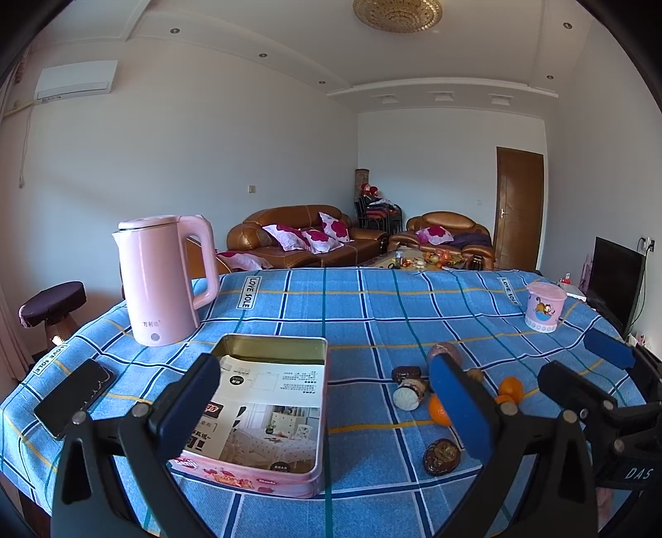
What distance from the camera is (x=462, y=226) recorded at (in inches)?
131.92

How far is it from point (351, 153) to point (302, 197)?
1.640 metres

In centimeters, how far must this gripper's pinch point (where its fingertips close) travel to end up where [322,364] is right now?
22.2

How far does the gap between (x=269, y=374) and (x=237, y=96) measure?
10.095 feet

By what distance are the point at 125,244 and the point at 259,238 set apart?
2.186 meters

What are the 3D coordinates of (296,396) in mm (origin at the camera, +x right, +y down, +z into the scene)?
(-34, 136, 283)

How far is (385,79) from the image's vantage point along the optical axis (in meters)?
2.783

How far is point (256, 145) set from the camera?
8.577ft

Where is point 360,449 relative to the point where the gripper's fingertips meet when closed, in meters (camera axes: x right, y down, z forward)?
(0.036, 0.128, 0.077)

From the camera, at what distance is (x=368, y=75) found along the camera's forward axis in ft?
8.913

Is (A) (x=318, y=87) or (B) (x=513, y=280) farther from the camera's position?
(A) (x=318, y=87)

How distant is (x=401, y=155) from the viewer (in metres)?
3.952

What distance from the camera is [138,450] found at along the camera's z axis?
45mm

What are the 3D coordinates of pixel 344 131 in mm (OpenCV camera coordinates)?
(366, -2689, 3913)

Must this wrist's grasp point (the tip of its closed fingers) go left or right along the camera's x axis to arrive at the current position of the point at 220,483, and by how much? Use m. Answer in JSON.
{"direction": "left", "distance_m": 0.093}

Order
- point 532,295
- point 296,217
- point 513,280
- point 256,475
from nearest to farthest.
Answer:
1. point 256,475
2. point 532,295
3. point 513,280
4. point 296,217

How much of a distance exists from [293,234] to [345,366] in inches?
87.17

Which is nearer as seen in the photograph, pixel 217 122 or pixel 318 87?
pixel 217 122

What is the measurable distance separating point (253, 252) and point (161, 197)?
1051 mm

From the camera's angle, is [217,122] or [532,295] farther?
[217,122]

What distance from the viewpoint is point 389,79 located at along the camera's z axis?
276.9 centimetres

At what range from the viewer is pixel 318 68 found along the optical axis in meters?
2.510

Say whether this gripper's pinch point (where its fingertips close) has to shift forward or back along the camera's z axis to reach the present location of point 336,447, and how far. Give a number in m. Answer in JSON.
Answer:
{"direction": "forward", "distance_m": 0.082}

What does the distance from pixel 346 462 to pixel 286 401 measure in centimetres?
10.8

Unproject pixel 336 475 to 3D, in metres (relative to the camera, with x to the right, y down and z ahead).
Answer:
(0.011, 0.174, 0.181)

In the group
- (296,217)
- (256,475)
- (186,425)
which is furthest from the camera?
(296,217)

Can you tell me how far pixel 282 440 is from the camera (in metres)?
0.219
